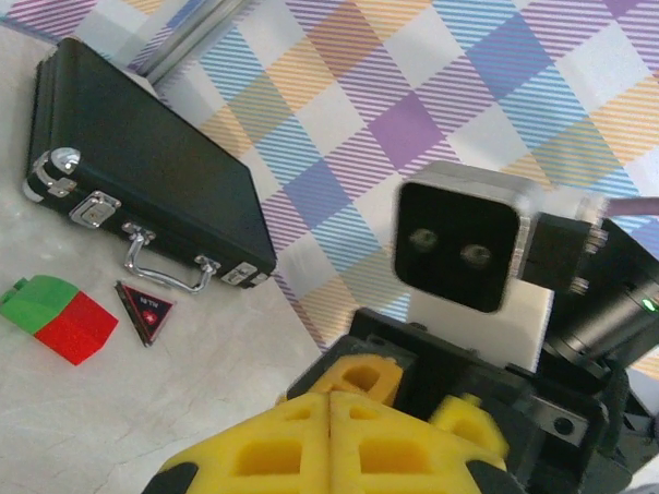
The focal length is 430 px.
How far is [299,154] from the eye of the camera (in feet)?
2.374

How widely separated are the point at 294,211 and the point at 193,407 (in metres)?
0.408

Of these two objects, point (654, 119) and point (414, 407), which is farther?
point (654, 119)

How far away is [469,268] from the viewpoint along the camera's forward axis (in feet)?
0.465

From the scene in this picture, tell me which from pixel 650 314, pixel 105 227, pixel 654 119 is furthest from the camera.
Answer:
pixel 654 119

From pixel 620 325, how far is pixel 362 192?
53.6cm

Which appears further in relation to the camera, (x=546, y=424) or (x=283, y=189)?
(x=283, y=189)

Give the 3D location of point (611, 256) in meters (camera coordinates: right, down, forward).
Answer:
(0.123, 0.004, 0.187)

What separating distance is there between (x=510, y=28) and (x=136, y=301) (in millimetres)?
615

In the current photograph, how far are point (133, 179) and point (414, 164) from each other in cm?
42.9

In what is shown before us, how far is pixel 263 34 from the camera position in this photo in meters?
0.709

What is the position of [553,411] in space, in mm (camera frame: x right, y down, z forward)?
(75, 55, 143)

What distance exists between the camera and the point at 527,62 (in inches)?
24.41

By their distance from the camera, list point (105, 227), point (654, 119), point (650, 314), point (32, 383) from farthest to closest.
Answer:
point (654, 119) > point (105, 227) > point (32, 383) > point (650, 314)

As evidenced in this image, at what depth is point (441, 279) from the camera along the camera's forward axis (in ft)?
0.489

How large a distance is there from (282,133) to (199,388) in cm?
45.6

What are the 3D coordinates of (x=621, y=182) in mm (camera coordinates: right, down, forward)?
(418, -92, 613)

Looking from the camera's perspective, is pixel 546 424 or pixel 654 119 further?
pixel 654 119

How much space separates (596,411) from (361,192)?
1.923ft

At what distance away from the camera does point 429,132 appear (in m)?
0.668

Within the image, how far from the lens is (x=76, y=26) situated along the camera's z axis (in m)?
0.578

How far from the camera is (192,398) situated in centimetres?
40.1

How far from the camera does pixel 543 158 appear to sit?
633 mm
